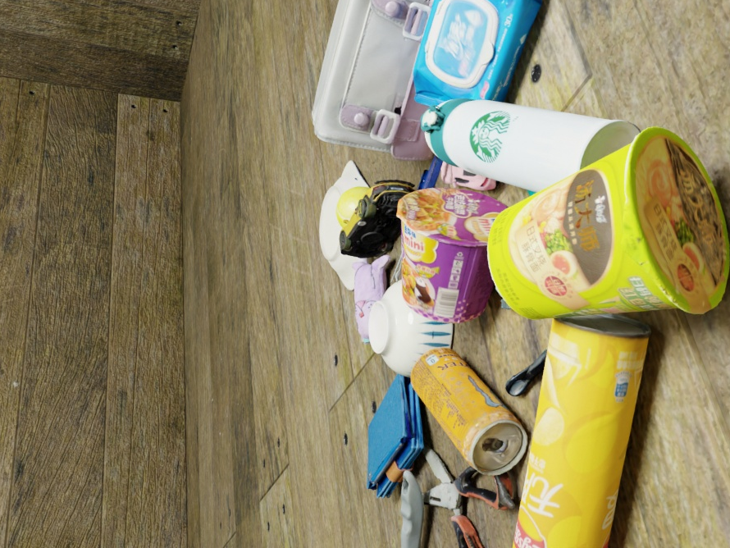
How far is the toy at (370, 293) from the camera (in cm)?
97.4
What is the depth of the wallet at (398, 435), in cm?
88.4
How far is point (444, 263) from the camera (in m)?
0.66
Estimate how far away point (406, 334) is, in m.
0.81
